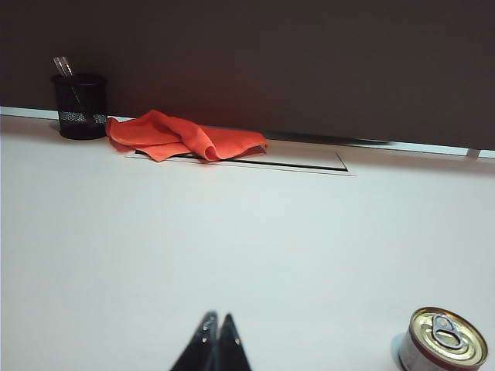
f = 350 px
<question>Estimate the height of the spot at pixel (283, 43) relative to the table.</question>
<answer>19.0 centimeters</answer>
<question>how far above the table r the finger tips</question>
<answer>16.5 centimeters</answer>
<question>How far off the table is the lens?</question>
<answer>24.2 centimeters</answer>
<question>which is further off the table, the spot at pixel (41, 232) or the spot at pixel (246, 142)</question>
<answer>the spot at pixel (246, 142)</answer>
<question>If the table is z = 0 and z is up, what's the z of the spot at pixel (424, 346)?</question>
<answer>3.6 centimeters</answer>
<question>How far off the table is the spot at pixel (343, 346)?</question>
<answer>0.0 centimeters</answer>
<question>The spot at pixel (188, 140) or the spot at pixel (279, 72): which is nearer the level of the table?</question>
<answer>the spot at pixel (188, 140)</answer>
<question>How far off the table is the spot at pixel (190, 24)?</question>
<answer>20.5 centimeters</answer>
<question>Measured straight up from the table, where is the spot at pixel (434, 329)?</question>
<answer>3.8 centimeters</answer>
